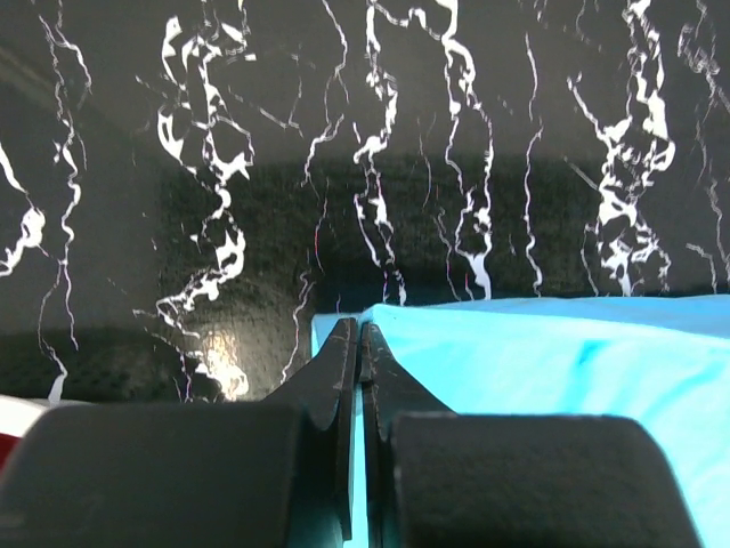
With point 97,80 as zero, what's the depth of point 665,118?
(A) 5.2 cm
(B) 3.1 cm
(C) 8.9 cm
Answer: A
Estimate depth: point 53,368.
(A) 8.6 cm
(B) 14.4 cm
(C) 24.2 cm
Answer: C
Camera-to-point 672,264 range?
(A) 98.9 cm
(B) 54.3 cm
(C) 29.8 cm
(D) 16.4 cm
Answer: C
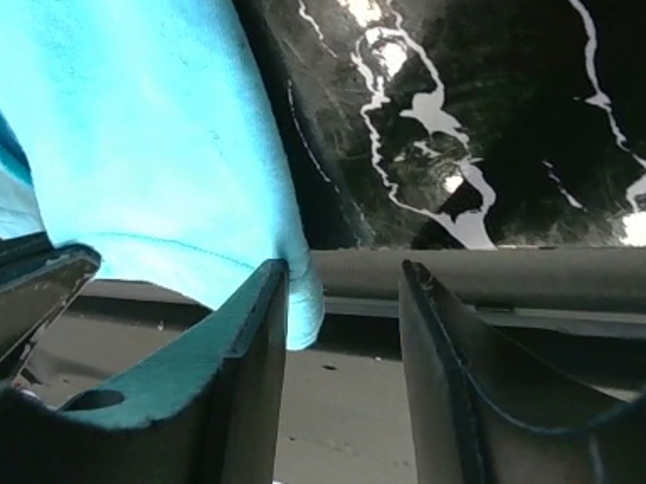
With point 529,355 as zero, what's the depth of point 537,239?
(A) 3.2 cm
(B) 6.6 cm
Answer: A
Estimate depth: point 623,338.
(A) 21.6 cm
(B) 15.4 cm
Answer: B
Camera-to-point 227,328 range?
(A) 6.8 cm
(B) 10.5 cm
(C) 16.2 cm
Answer: B
